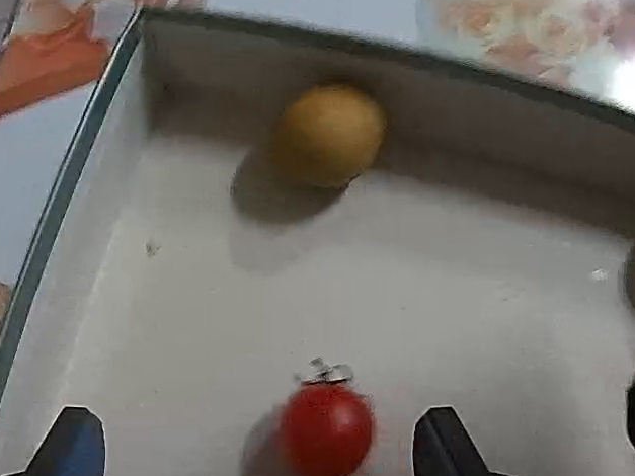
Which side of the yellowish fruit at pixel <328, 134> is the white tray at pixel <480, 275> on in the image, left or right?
right
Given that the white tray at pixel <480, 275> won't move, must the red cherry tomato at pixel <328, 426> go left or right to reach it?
right
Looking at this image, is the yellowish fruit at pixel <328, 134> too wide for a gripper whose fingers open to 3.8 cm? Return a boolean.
false
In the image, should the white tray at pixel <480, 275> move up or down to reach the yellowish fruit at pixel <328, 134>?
up
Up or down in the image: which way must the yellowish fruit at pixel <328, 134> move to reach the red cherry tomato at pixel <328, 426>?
down
